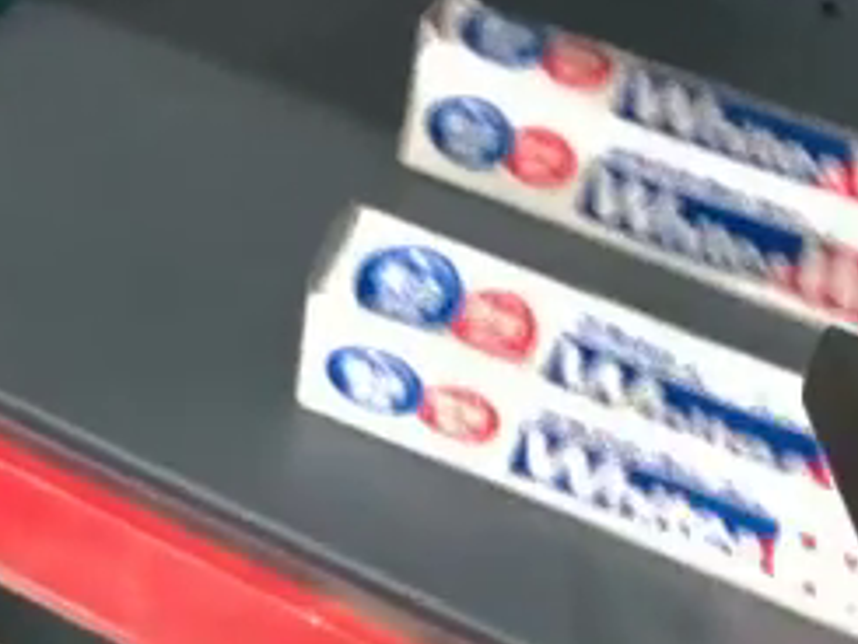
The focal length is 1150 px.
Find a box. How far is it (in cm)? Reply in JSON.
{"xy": [845, 232], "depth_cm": 30.9}
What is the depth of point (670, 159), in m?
0.317
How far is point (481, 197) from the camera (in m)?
0.355
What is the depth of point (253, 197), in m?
0.353
